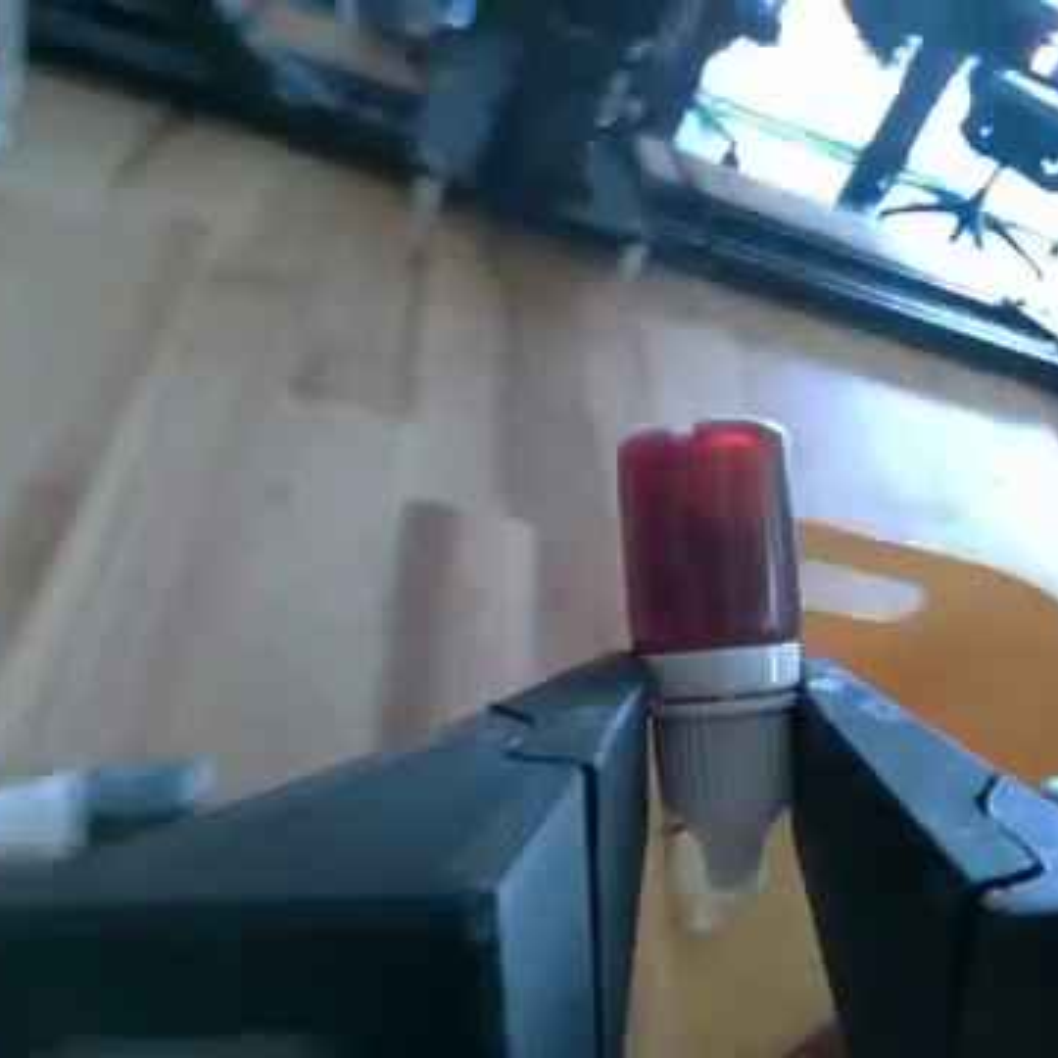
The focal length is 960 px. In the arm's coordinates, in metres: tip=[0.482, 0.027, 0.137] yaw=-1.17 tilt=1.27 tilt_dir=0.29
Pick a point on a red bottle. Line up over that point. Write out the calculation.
Red bottle: pixel (706, 559)
Spot straight below the gripper: (729, 691)
Error right in the picture ~ -0.009 m
Error up in the picture ~ 0.002 m
Picture right, in the arm's axes = (cos(yaw), sin(yaw)) = (cos(-1.17), sin(-1.17)) = (0.390, -0.921)
Picture up, in the arm's axes = (-sin(yaw), cos(yaw)) = (0.921, 0.390)
Move = error right * picture right + error up * picture up = -0.009 * (0.390, -0.921) + 0.002 * (0.921, 0.390) = (-0.002, 0.009) m
Goal = tip + move = (0.482, 0.027) + (-0.002, 0.009) = (0.480, 0.036) m
Distance to move = sqrt((-0.002)**2 + 0.009**2) = 0.009 m
Lined up before the move (within 0.02 m)? 0.009 < 0.02, so yes
